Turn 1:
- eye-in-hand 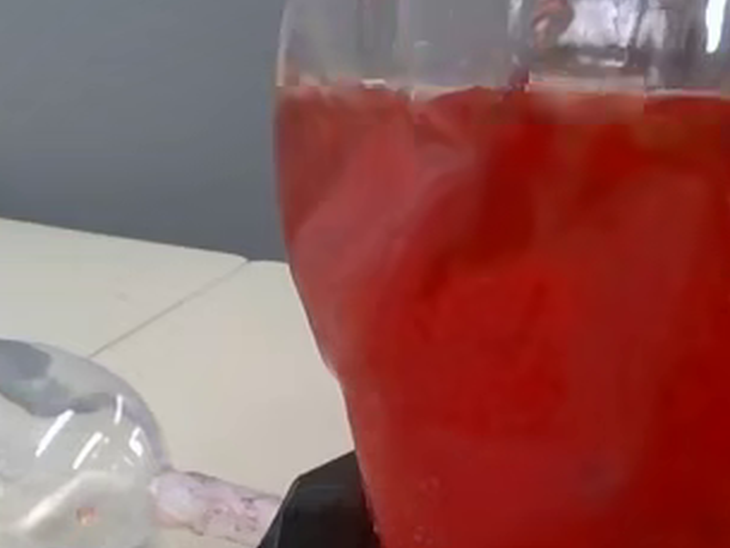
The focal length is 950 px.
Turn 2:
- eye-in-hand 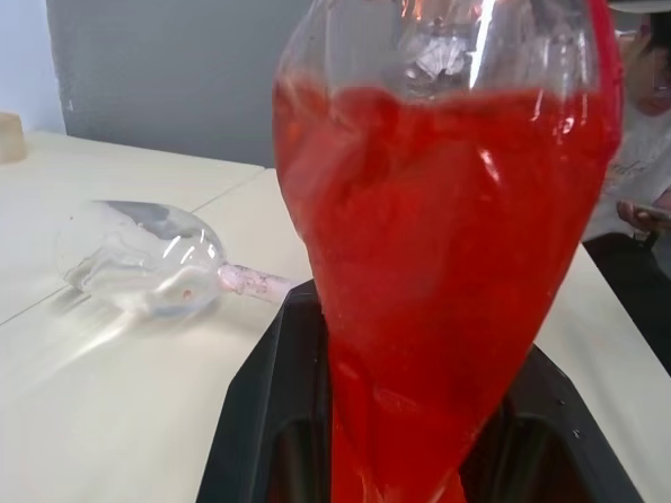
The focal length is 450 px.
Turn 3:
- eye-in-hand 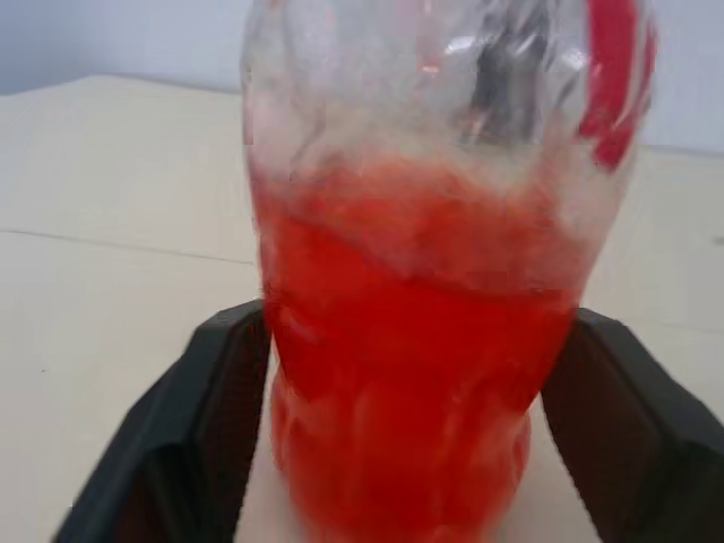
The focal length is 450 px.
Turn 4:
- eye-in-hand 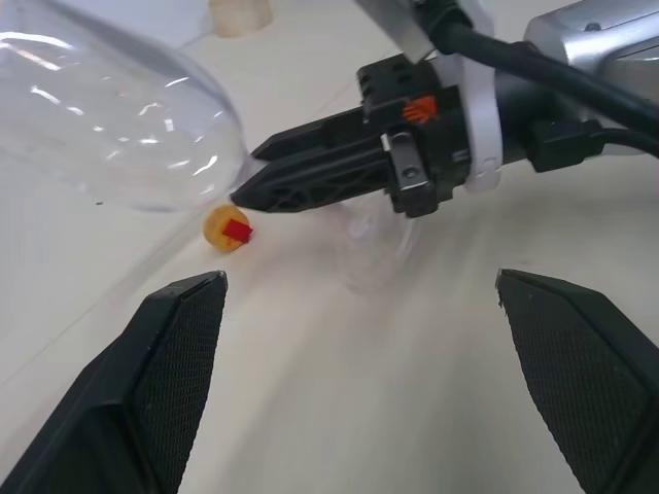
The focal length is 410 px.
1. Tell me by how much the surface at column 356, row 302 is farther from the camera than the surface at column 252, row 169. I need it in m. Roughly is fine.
0.03 m
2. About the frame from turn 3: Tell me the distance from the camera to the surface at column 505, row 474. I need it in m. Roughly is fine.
0.08 m
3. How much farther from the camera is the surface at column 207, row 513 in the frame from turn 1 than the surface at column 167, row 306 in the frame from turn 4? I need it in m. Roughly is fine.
0.17 m
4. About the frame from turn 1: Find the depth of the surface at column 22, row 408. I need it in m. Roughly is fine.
0.27 m
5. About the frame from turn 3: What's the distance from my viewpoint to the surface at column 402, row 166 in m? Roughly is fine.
0.08 m
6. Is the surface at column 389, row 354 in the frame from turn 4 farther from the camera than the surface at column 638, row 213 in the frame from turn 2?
no
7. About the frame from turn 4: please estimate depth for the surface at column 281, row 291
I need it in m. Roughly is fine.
0.24 m
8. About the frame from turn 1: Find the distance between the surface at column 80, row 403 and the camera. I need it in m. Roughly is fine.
0.27 m
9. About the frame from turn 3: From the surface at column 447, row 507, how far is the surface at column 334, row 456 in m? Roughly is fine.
0.02 m
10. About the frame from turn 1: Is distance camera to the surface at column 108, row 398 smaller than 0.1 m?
no
